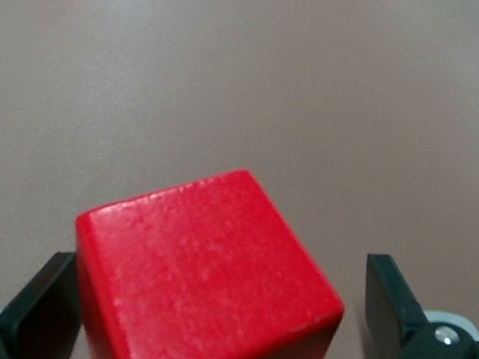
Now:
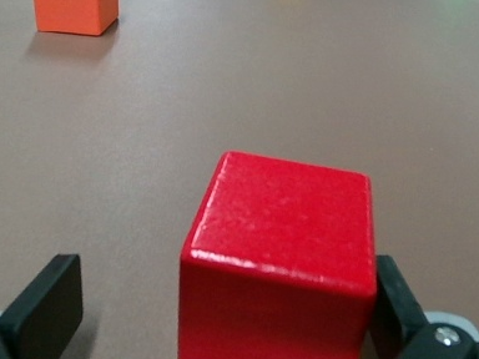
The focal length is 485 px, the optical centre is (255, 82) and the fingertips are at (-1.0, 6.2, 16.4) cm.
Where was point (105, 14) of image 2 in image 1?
out of view
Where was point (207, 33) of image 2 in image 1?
out of view
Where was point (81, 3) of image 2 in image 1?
out of view
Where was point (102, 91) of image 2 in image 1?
[75, 14]
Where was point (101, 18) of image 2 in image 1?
out of view
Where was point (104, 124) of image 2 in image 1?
[75, 45]
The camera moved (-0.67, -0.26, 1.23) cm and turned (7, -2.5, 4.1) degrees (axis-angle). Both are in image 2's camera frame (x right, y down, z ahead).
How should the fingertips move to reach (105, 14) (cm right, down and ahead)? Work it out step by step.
Match in image 1: out of view, so can't triangulate
Depth ≈ 37.2 cm
Right of the camera = (x − centre x) × depth ÷ focal length = (105 − 255) × 37.2 ÷ 485 = -11.5 cm
Down from the camera = (y − centre y) × depth ÷ focal length = (14 − 82) × 37.2 ÷ 485 = -5.2 cm
Offset = (right, down, depth) − fingertips = (-11.5, -5.2, 37.2) − (-1.0, 6.2, 16.4) = (-10.5, -11.4, 20.8) cm
Between the fingers? no
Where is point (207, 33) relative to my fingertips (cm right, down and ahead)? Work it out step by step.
Match in image 1: out of view, so can't triangulate
Depth ≈ 39.8 cm
Right of the camera = (x − centre x) × depth ÷ focal length = (207 − 255) × 39.8 ÷ 485 = -3.9 cm
Down from the camera = (y − centre y) × depth ÷ focal length = (33 − 82) × 39.8 ÷ 485 = -4.0 cm
Offset = (right, down, depth) − fingertips = (-3.9, -4.0, 39.8) − (-1.0, 6.2, 16.4) = (-2.9, -10.2, 23.4) cm
Between the fingers? no
